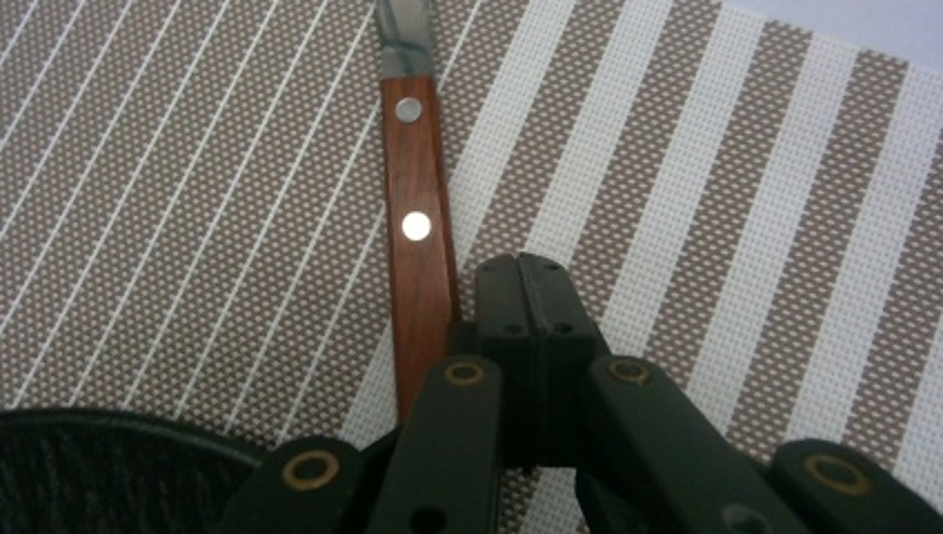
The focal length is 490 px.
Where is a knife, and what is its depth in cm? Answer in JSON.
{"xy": [423, 288], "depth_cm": 9.0}
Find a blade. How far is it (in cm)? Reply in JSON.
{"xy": [403, 23], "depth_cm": 11.9}
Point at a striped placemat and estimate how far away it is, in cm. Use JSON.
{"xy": [695, 150], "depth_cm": 11.5}
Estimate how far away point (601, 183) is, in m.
0.115
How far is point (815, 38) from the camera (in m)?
0.118
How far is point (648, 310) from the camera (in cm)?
11.0
